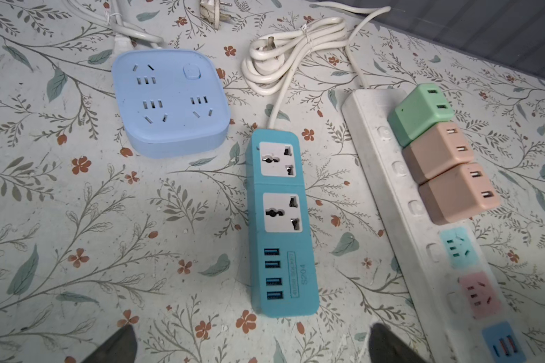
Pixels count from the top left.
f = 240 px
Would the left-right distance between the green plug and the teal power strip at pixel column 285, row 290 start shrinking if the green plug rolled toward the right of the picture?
no

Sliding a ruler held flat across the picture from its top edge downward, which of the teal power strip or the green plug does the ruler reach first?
the green plug

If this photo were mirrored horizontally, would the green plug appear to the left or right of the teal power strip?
left

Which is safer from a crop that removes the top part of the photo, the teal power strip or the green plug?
the teal power strip

